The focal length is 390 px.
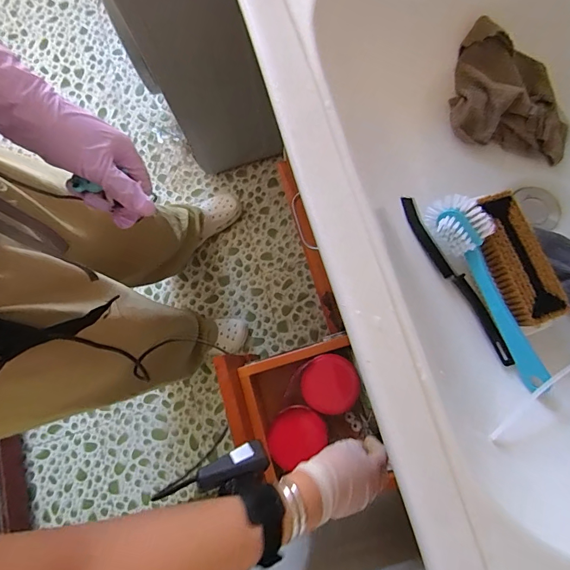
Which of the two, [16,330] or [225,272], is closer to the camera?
[16,330]

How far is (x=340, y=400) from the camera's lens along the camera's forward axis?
54.6 cm

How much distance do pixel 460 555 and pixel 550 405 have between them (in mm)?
190

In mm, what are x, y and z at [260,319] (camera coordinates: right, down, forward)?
(-74, 106, 1200)

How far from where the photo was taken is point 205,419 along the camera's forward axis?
1157 millimetres

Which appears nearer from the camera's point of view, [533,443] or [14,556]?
[14,556]

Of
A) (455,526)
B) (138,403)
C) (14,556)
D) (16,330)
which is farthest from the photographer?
(138,403)

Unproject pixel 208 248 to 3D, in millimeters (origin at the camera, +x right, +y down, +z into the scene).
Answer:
(-247, -117, 1263)

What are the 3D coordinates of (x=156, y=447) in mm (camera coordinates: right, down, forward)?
(-379, 478, 1146)

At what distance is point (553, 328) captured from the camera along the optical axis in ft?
1.385

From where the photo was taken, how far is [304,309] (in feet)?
3.929

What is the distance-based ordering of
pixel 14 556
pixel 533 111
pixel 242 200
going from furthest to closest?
1. pixel 242 200
2. pixel 533 111
3. pixel 14 556

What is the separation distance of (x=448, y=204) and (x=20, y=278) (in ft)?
1.410

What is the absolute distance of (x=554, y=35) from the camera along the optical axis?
0.435m

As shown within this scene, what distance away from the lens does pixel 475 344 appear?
40.3cm

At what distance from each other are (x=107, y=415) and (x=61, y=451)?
0.169m

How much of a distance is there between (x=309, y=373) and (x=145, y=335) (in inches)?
10.50

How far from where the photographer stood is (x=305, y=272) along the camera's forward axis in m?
1.212

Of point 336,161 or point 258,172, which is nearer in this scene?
point 336,161

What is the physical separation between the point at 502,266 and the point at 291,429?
1.103ft

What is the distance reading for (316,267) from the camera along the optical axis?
844mm

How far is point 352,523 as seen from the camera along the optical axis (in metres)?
0.714

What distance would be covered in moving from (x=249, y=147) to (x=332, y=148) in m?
0.960
